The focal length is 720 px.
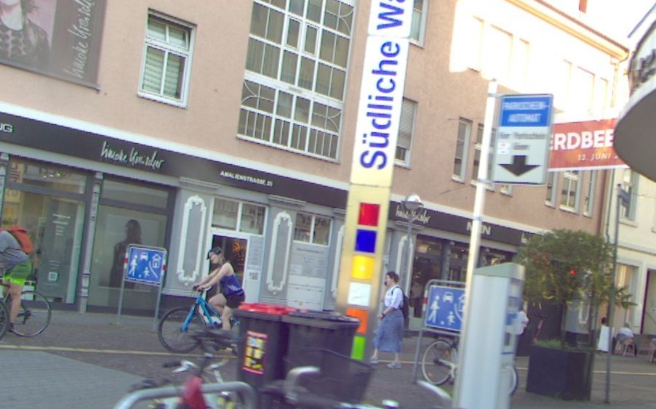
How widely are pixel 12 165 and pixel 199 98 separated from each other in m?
4.32

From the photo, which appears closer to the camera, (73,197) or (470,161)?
(73,197)

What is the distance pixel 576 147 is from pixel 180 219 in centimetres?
1007

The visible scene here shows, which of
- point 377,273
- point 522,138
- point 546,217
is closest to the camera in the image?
point 522,138

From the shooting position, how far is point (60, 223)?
1584 cm

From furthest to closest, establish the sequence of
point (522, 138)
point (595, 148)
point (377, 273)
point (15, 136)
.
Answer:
point (595, 148) → point (15, 136) → point (377, 273) → point (522, 138)

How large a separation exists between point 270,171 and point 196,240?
8.45 ft

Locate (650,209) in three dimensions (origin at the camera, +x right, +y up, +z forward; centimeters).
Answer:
(1315, -19, 2862)

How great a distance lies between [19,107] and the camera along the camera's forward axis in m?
15.1

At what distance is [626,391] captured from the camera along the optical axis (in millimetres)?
13487

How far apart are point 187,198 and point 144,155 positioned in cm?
140

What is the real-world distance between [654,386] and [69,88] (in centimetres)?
1423

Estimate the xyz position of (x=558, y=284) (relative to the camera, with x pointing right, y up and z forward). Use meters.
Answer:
(3.67, -1.21, 11.12)

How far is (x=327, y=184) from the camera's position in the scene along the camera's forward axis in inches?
762

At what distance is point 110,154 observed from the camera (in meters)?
16.1

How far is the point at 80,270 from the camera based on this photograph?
631 inches

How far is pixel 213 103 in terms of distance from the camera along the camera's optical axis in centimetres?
1760

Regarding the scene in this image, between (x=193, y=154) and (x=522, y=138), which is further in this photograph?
(x=193, y=154)

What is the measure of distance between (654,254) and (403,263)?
13.9 metres

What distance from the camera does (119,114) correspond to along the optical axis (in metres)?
16.3

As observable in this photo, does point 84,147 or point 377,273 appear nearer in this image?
point 377,273

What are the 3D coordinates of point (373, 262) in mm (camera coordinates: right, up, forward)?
(525, -646, 8136)

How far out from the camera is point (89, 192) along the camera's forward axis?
16125 millimetres
